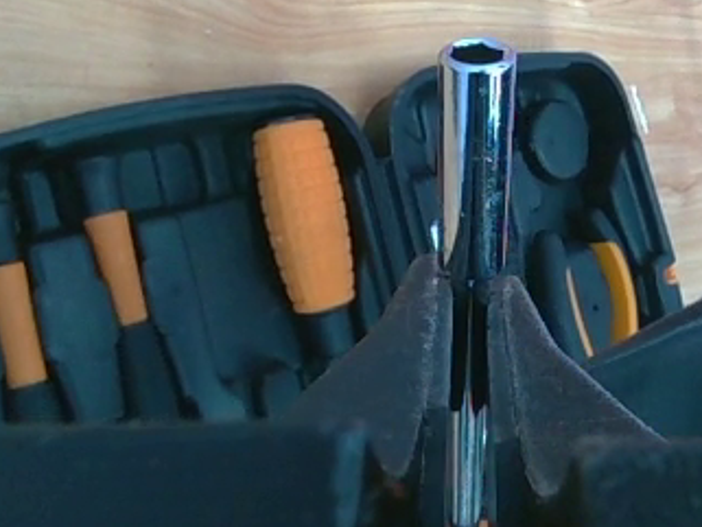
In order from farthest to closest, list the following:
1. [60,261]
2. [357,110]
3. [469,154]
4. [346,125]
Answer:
[357,110], [346,125], [60,261], [469,154]

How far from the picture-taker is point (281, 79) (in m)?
0.314

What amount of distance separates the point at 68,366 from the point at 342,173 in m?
0.105

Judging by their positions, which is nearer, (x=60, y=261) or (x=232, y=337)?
(x=60, y=261)

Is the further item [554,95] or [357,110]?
[554,95]

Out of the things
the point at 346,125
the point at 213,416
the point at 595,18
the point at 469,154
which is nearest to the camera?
the point at 469,154

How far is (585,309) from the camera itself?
0.363 metres

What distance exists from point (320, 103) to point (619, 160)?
16.2 cm

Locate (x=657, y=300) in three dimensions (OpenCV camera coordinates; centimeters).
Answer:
(13.9, 1.7, 37.6)

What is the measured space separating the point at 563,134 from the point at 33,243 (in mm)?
224

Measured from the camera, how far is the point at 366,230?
0.968ft

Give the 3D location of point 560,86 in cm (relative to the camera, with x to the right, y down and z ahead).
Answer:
(9.5, -8.0, 37.5)

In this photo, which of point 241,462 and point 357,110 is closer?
point 241,462

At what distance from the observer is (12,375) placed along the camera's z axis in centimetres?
23.6

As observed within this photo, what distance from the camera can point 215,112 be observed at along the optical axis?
26.5 centimetres

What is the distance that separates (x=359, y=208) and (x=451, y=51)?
0.191 meters

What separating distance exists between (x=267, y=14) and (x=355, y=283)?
0.104 m

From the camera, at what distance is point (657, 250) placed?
0.380m

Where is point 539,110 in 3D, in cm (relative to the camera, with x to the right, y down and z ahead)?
(8.2, -6.7, 36.4)

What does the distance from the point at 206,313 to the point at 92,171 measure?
0.054m

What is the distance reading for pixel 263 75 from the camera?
0.309 meters

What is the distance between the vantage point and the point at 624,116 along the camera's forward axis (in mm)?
376

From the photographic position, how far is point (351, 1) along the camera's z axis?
0.333 m
